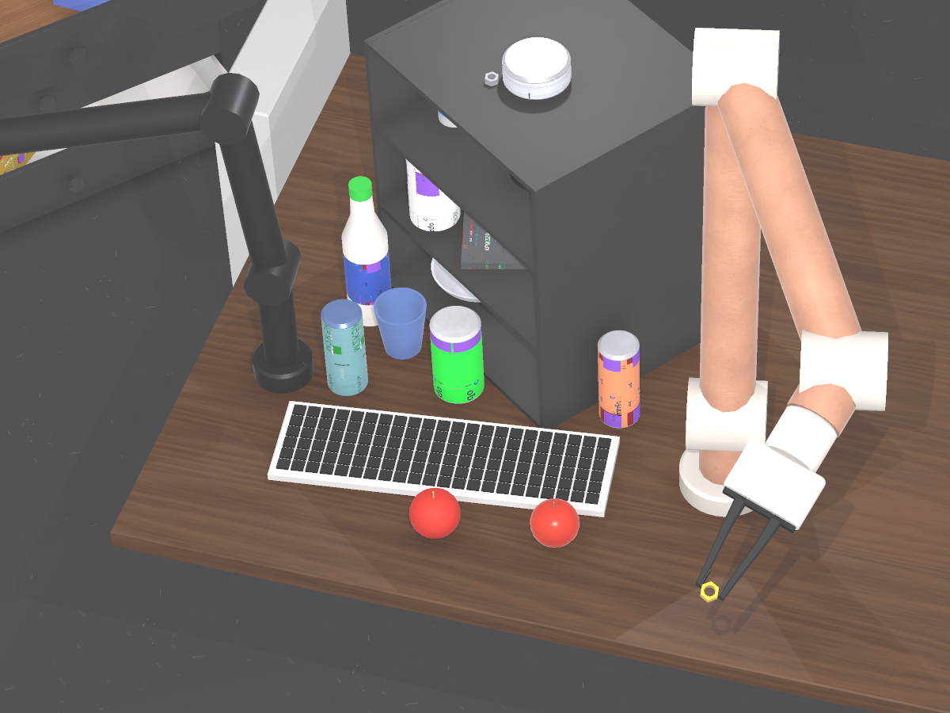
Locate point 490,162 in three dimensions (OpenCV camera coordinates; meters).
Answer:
(0.020, -0.247, 4.541)

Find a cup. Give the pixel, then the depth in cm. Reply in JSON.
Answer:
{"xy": [400, 321], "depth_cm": 472.2}

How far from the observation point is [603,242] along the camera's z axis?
444.1cm

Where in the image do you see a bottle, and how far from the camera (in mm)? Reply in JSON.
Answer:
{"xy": [365, 250], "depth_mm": 4650}

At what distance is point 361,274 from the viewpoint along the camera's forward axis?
15.357ft

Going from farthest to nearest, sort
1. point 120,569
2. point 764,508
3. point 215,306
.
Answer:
point 215,306 > point 120,569 > point 764,508

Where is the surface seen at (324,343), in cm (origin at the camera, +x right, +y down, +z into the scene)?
(-19.3, -1.7, 460.8)

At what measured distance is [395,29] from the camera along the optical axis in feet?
14.802

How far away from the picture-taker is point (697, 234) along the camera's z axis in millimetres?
4556

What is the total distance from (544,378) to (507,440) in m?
0.103

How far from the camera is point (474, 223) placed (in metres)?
4.650

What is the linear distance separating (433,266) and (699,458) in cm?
50.2

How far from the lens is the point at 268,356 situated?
464.9 cm

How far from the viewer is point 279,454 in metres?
4.574

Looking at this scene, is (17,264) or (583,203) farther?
(17,264)

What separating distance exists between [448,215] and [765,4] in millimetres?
2113

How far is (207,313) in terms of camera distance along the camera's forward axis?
611.7 centimetres

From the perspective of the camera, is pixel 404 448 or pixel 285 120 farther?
pixel 285 120

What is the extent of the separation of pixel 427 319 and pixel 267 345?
0.777ft
